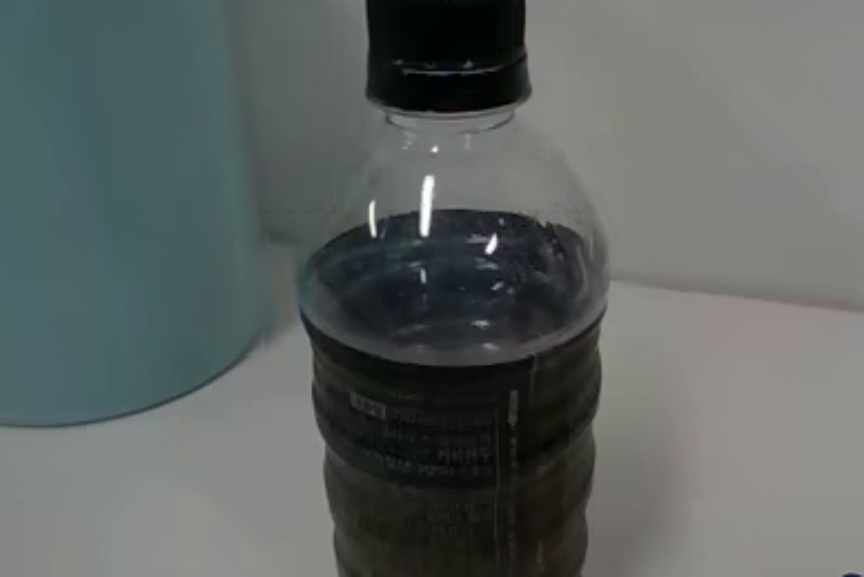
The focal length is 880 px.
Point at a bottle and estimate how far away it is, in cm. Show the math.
Location: (448, 379)
Endpoints: (308, 336), (600, 336)
Span in pixels = 600 - 308 = 292 px
Physical span ≈ 6.0 cm
Distance from the camera = focal length · physical span / span in pixels = 880 · 6.0 / 292 = 18.1 cm
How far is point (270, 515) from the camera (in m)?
0.295
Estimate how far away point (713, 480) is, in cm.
31.2
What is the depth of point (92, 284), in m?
0.305
